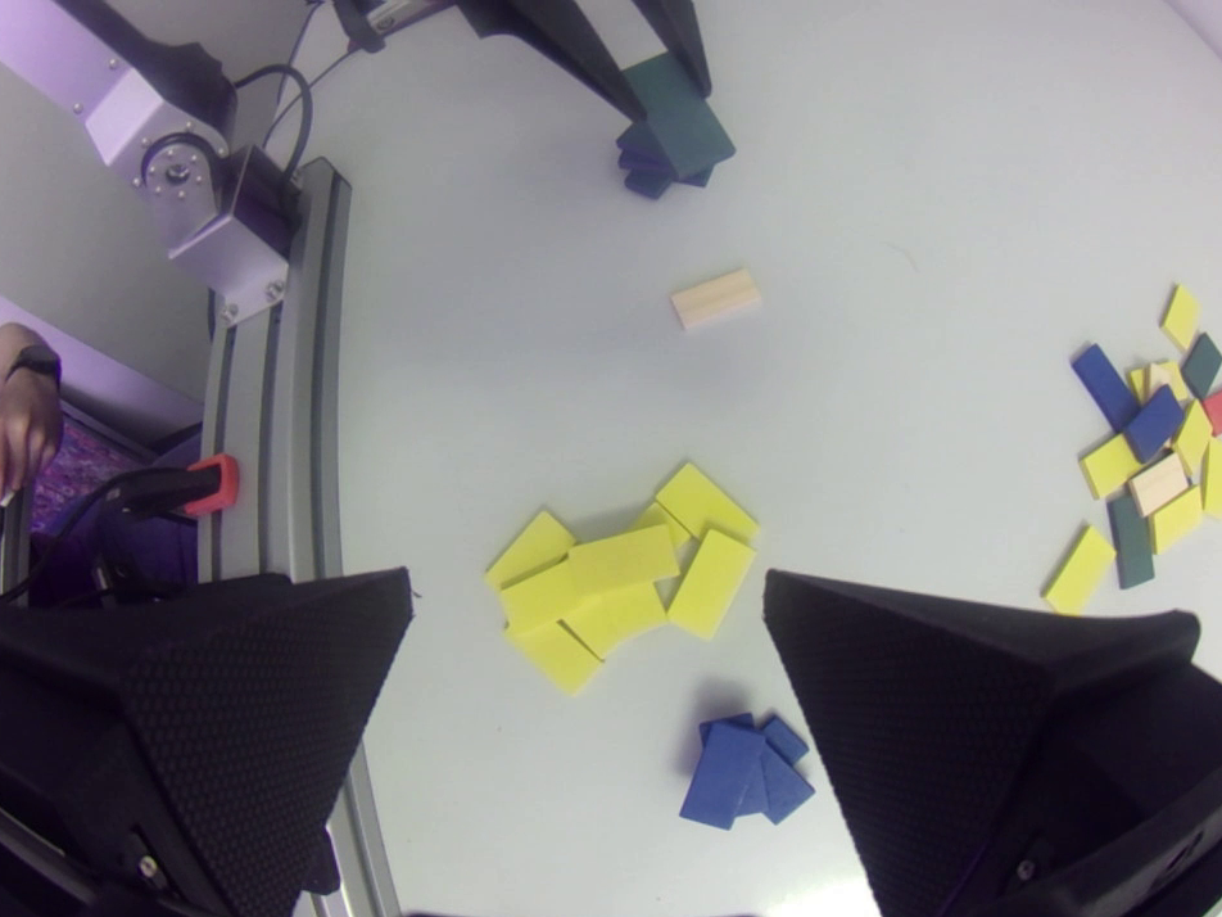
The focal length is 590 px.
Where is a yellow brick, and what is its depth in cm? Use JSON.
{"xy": [700, 605], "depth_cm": 22.7}
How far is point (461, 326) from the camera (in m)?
0.31
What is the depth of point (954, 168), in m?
0.26
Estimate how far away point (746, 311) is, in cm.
26.9
